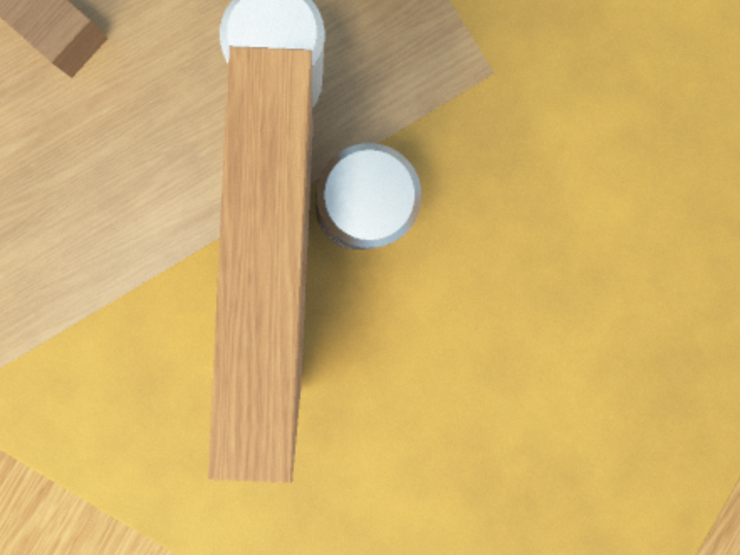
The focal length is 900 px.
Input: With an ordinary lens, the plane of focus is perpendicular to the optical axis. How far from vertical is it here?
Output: 86°
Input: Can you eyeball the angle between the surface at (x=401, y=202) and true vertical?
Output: 90°
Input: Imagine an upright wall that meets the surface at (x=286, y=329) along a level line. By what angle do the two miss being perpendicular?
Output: 0°
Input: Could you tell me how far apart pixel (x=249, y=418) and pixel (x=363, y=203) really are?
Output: 15 cm
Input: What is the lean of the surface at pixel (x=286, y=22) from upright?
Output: 90°
